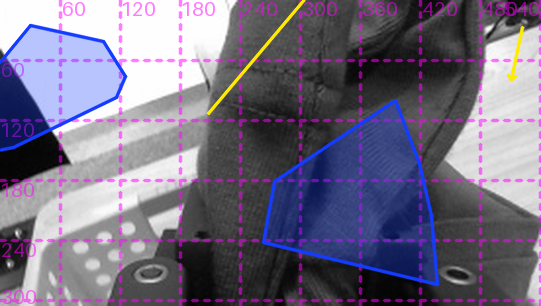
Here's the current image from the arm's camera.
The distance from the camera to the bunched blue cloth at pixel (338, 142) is 86 mm.
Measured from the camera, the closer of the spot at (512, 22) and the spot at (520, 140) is the spot at (520, 140).
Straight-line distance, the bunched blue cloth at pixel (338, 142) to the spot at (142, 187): 332 mm.
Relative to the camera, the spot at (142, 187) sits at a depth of 388 mm.
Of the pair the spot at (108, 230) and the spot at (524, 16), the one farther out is the spot at (524, 16).
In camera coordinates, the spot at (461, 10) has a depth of 85 mm.
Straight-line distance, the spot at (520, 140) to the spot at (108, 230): 314 mm.
